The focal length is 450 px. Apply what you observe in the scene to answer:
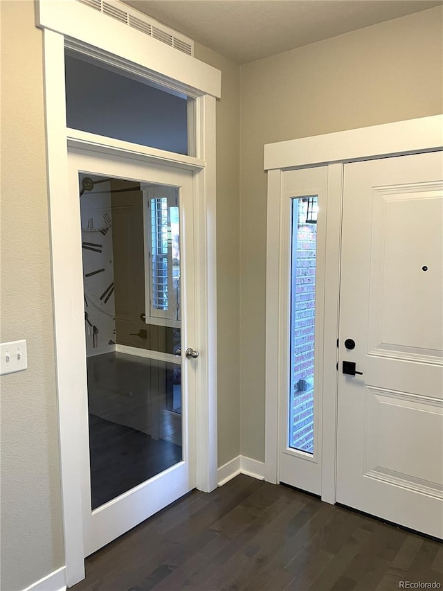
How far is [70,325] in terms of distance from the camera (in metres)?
2.04

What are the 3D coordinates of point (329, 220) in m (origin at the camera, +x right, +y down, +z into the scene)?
(0.64, -0.44, 2.62)

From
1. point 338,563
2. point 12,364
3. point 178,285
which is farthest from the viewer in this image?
point 178,285

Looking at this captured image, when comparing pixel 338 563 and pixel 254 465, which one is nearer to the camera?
pixel 338 563

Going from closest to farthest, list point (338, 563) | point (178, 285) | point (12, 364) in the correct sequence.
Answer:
point (12, 364), point (338, 563), point (178, 285)

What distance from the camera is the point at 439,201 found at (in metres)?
2.27

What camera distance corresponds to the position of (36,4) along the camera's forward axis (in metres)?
1.78

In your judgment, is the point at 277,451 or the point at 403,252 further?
the point at 277,451

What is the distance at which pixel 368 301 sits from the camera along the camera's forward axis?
253cm

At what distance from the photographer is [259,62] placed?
286cm

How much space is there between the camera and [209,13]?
227cm

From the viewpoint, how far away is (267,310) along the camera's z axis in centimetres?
294

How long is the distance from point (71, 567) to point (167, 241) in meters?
1.74

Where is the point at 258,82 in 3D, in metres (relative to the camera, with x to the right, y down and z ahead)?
(0.24, -1.37, 2.88)

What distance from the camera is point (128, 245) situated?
2500 mm

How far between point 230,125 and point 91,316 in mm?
1558

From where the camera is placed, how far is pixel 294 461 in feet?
9.53

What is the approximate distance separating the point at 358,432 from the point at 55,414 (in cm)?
170

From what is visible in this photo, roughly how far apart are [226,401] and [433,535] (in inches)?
55.2

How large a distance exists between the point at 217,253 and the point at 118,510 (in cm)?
159

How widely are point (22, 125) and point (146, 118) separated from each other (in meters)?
0.84

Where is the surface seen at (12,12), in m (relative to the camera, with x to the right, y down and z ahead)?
(-0.81, -1.10, 1.73)

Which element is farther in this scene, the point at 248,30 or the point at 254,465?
the point at 254,465
